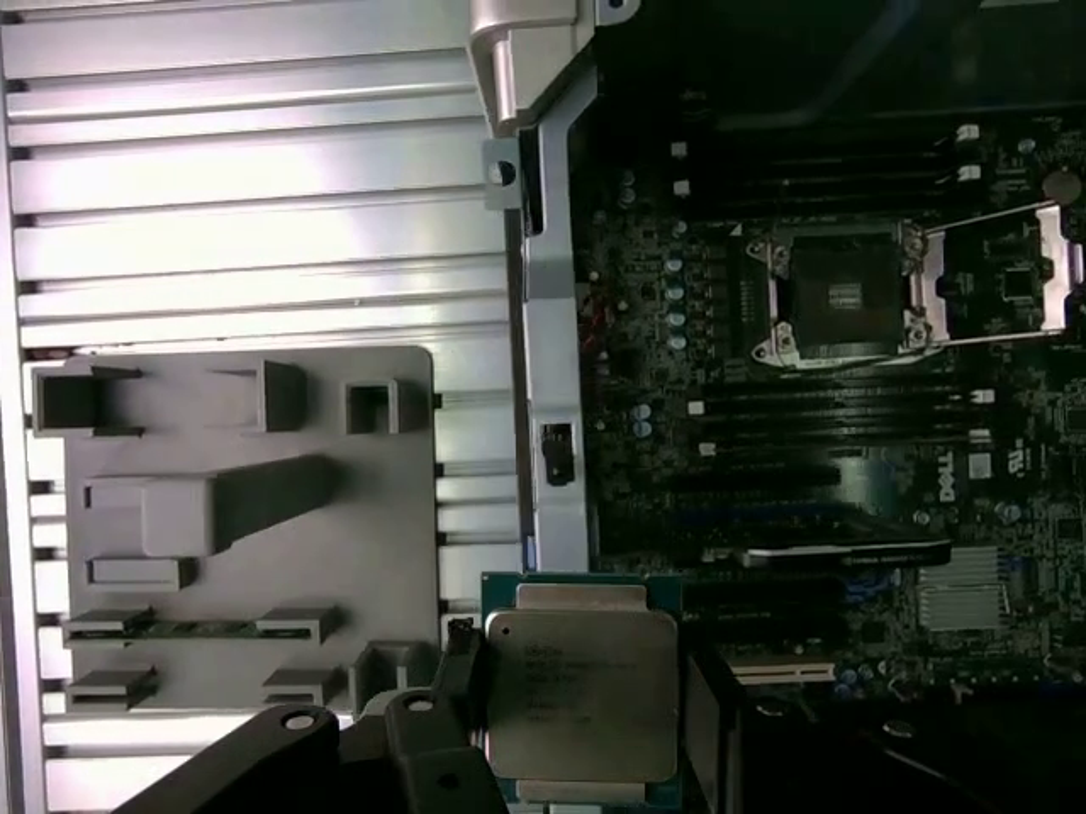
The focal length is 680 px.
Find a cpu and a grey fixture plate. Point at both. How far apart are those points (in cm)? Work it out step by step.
Cpu: pixel (581, 696), depth: about 14.3 cm
Grey fixture plate: pixel (240, 528), depth: about 27.4 cm
Offset in the image plane: about 13.2 cm
Depth offset = 27.4 - 14.3 = 13.1 cm
Straight-line distance = sqrt(offset in the image plane^2 + depth offset^2) = sqrt(13.2^2 + 13.1^2) = 18.6 cm
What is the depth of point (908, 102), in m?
0.337
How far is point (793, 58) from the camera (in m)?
0.284
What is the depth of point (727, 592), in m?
0.361
